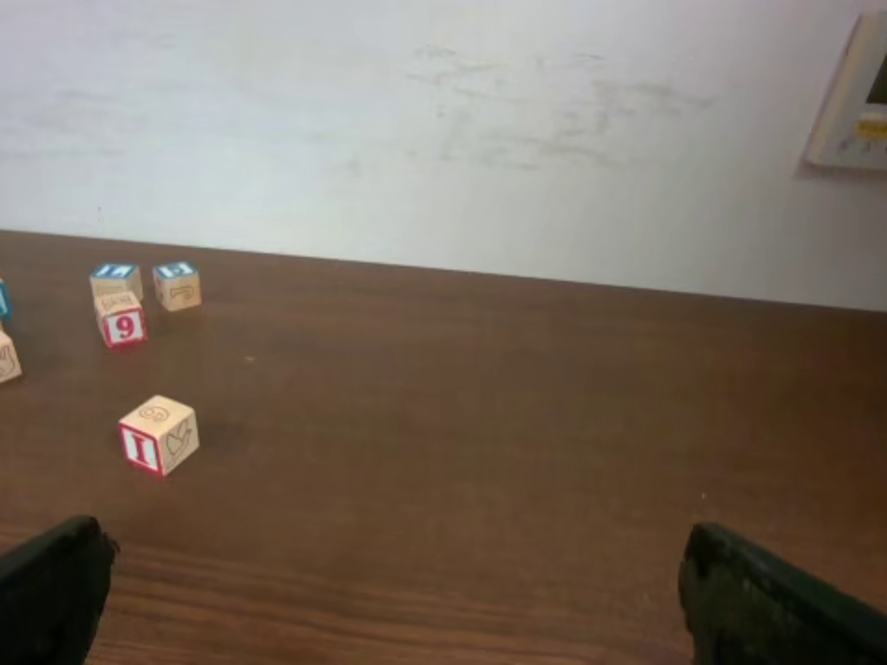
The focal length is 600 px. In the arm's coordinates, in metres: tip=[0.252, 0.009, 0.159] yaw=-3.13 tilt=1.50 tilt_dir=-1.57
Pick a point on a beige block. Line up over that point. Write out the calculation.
Beige block: at (157, 427)
Where the gripper would land: below the image
Error right in the image ≈ -0.123 m
Error up in the image ≈ 0.197 m
Image right, in the arm's axes = (cos(yaw), sin(yaw)) = (cos(-3.13), sin(-3.13)) = (-1.000, -0.012)
Image up, in the arm's axes = (-sin(yaw), cos(yaw)) = (0.012, -1.000)
Move = error right · image right + error up · image up = -0.123 · (-1.000, -0.012) + 0.197 · (0.012, -1.000) = (0.125, -0.196) m
New position = tip + move = (0.252, 0.009) + (0.125, -0.196) = (0.377, -0.187) m
Length of the move = √(0.125² + (-0.196)²) = 0.232 m
Lined up to begin with (within 0.02 m)? 0.232 ≥ 0.02, so no
